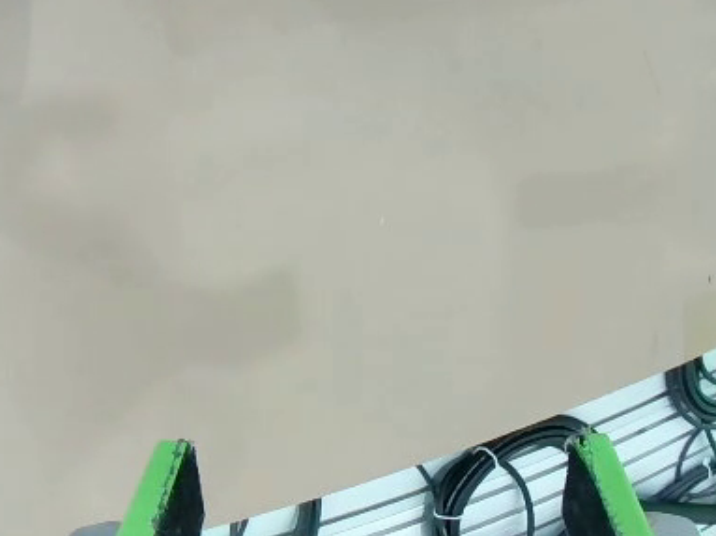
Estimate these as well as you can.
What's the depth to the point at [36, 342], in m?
Around 0.298m.
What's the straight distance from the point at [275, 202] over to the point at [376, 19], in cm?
Somewhere around 10.0cm.
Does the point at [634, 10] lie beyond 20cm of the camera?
yes
